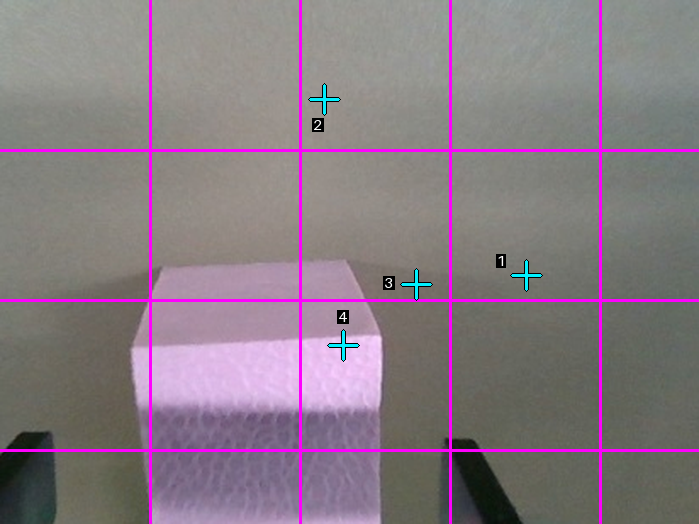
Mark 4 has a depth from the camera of 14.4 cm.
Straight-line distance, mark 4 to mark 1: 9.5 cm.
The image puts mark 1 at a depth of 21.8 cm.
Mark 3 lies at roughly 21.4 cm from the camera.
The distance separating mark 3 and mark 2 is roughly 6.6 cm.
